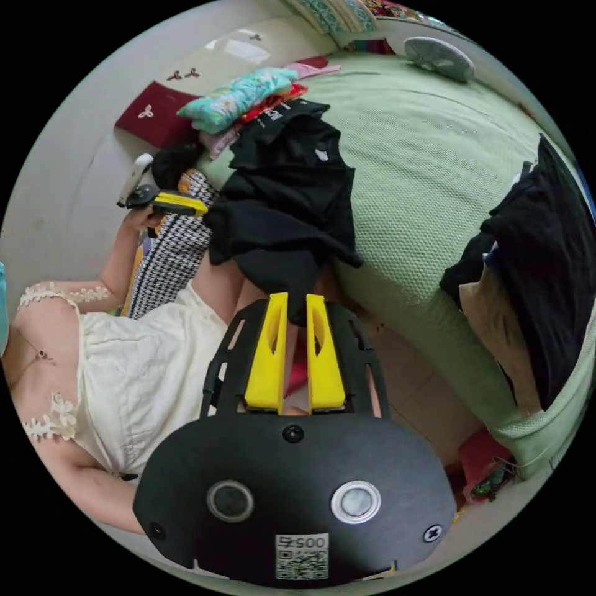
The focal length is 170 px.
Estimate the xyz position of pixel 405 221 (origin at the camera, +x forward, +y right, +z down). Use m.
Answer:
(0.252, 0.185, -0.137)

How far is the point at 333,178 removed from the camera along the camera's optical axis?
1.044 feet

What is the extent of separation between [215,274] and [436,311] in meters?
0.440

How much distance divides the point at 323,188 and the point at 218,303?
34.4 cm

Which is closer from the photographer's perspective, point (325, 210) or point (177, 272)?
point (325, 210)

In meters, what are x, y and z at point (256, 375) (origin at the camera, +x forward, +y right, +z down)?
(0.067, -0.018, 0.031)

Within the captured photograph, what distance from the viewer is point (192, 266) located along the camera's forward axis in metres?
0.773

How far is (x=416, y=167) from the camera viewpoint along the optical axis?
9.66 inches

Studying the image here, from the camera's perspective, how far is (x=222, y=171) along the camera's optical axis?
0.546 meters

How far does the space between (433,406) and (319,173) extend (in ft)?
3.015

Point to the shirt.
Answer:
[285,205]

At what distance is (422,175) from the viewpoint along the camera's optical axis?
0.788ft

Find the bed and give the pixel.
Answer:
(422,154)

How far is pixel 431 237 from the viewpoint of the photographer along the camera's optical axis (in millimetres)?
227

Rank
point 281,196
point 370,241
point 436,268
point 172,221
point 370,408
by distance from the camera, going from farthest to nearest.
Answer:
point 172,221 > point 281,196 > point 370,241 > point 436,268 > point 370,408

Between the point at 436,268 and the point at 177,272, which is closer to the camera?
the point at 436,268

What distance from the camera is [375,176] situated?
0.285m

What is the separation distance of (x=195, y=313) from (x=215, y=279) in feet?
0.302

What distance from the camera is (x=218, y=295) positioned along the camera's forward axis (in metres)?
0.365
